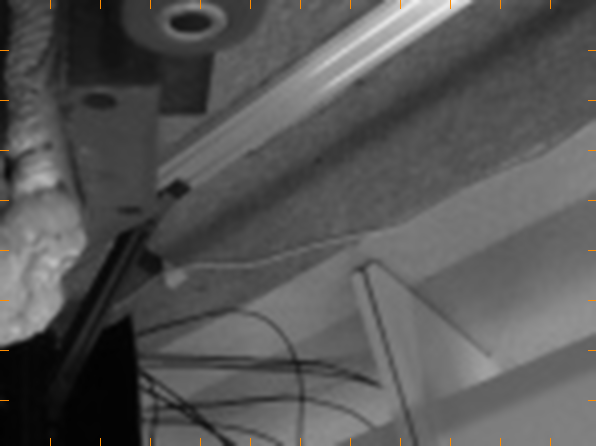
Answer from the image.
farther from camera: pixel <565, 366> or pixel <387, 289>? pixel <387, 289>
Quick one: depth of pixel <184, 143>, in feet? 4.7ft
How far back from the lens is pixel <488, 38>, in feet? 4.6ft
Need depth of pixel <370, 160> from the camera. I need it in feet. 5.1ft
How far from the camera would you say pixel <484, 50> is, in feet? 4.6ft
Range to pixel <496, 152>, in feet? 5.2ft
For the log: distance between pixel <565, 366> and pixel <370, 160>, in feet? 1.5ft
